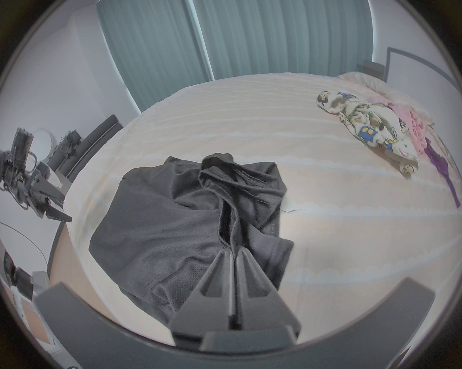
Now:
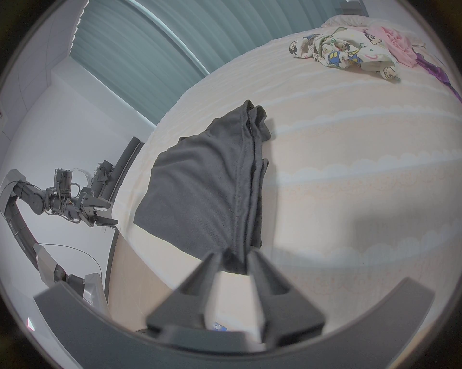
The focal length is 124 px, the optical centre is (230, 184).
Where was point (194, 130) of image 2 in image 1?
[187, 151]
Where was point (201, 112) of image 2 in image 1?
[201, 125]
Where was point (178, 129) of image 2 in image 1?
[166, 134]
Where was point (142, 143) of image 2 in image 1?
[119, 126]
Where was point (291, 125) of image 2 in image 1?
[322, 209]
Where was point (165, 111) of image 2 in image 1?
[155, 99]
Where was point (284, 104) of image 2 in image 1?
[313, 172]
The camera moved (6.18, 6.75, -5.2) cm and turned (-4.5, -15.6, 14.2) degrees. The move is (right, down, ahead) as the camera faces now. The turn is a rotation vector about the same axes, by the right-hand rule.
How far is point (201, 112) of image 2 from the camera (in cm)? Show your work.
Same point in image 1: (201, 125)
Lens distortion: too large to triangulate
Estimated depth ≈ 37.4 cm
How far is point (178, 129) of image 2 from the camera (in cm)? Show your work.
Same point in image 1: (166, 134)
Lens distortion: too large to triangulate
Estimated depth ≈ 43.0 cm
